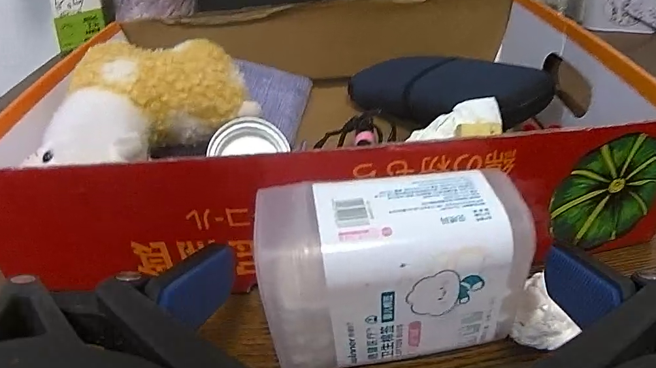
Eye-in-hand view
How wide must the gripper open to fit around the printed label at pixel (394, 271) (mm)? about 54 millimeters
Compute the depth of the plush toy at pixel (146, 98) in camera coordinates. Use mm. about 224 millimeters
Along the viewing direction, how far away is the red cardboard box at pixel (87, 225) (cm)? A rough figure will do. about 17 centimeters
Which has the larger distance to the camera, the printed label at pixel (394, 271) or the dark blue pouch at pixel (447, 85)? the dark blue pouch
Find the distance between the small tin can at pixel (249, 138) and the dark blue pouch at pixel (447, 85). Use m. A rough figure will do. about 0.12 meters
